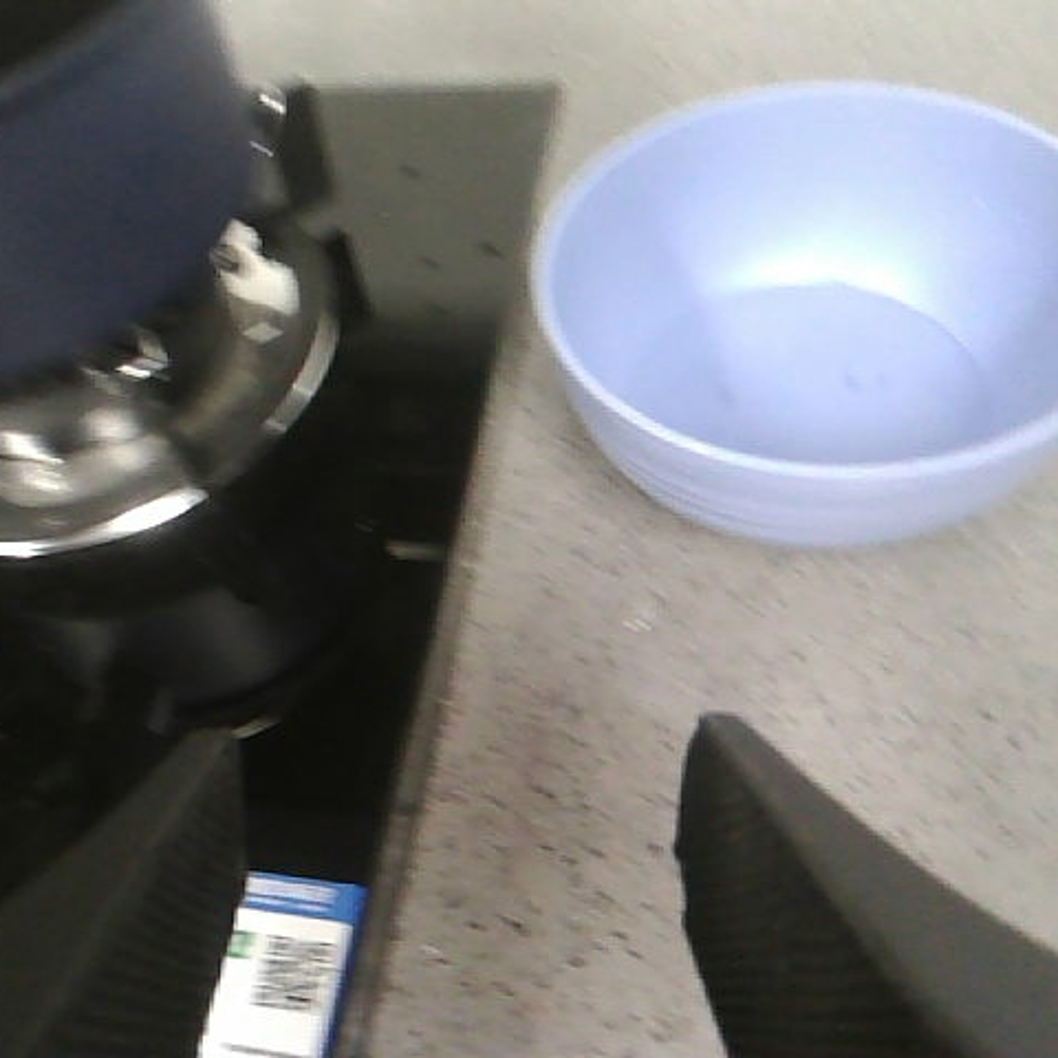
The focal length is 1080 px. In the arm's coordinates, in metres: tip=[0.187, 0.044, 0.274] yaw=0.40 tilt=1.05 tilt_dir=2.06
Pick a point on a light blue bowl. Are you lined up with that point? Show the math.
Light blue bowl: pixel (836, 307)
Going straight down, the gripper lands: below the image
Error right in the image ≈ 0.099 m
Error up in the image ≈ 0.214 m
Image right, in the arm's axes = (cos(yaw), sin(yaw)) = (cos(0.40), sin(0.40)) = (0.921, 0.389)
Image up, in the arm's axes = (-sin(yaw), cos(yaw)) = (-0.389, 0.921)
Move = error right × image right + error up × image up = 0.099 × (0.921, 0.389) + 0.214 × (-0.389, 0.921) = (0.008, 0.236) m
Target = tip + move = (0.187, 0.044) + (0.008, 0.236) = (0.195, 0.280) m
Length of the move = √(0.008² + 0.236²) = 0.236 m
Lined up (within 0.02 m)? 0.236 ≥ 0.02, so no
